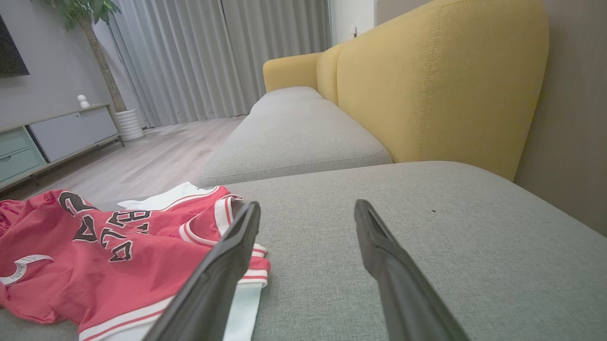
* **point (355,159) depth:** 62 centimetres
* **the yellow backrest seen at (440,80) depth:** 51 centimetres
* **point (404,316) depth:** 6 centimetres
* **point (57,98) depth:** 226 centimetres
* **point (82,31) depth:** 258 centimetres
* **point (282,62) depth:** 264 centimetres
